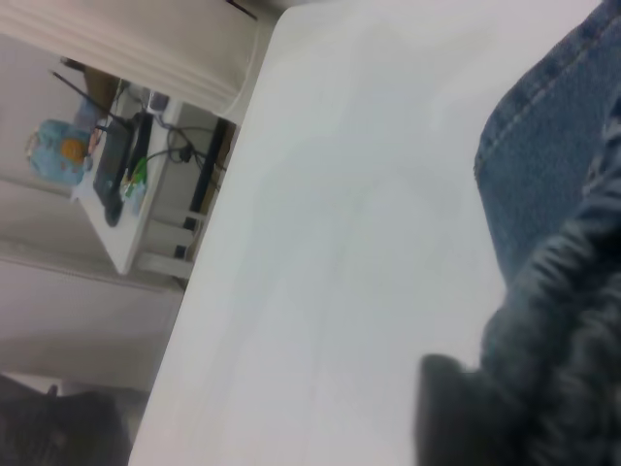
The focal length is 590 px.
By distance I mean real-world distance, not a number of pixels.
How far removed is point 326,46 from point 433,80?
0.552 ft

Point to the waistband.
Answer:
[572, 292]

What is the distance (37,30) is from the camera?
671 mm

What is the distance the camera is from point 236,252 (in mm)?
605

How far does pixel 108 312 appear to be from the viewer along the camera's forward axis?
8.790 feet

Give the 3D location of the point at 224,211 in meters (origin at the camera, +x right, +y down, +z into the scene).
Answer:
(-0.091, -0.030, 0.661)

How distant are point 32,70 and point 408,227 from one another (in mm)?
2456

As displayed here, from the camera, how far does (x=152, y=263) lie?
4.958ft

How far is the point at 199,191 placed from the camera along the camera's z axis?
2.89m

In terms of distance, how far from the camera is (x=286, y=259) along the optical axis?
20.14 inches

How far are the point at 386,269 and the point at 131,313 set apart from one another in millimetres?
2512

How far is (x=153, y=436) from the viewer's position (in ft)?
2.25

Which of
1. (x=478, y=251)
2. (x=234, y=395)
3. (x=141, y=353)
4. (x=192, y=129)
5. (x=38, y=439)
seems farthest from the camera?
(x=141, y=353)

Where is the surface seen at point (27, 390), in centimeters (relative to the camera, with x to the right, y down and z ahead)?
(-102.4, 56.2, 219.4)

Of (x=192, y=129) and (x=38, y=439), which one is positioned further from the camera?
(x=38, y=439)

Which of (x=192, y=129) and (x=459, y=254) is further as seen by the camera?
(x=192, y=129)

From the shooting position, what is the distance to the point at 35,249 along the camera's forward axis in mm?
2629

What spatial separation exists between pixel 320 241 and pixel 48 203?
2.46m
